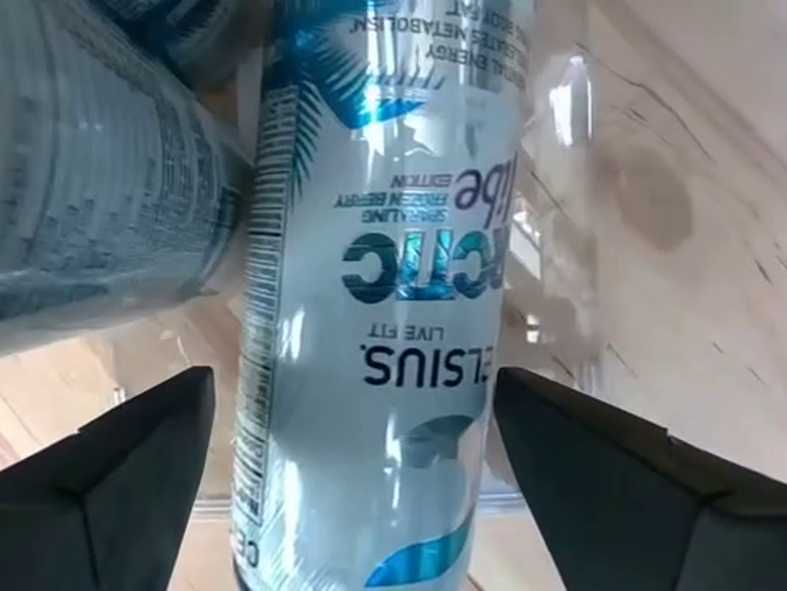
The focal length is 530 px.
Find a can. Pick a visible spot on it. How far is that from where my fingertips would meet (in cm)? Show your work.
Where the fingertips would meet: pixel (364, 393), depth: about 11.0 cm
Can: pixel (397, 73), depth: about 8.4 cm
Ahead = object depth - fingertip depth = 8.4 - 11.0 = -2.6 cm
Right of the fingertips: about 0.3 cm
Down from the fingertips: about -5.5 cm
Distance = sqrt(ahead^2 + right^2 + down^2) = sqrt((-2.6)^2 + 0.3^2 + (-5.5)^2) = 6.1 cm
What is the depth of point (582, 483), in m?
0.079
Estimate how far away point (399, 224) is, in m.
0.087
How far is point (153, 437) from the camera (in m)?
0.075
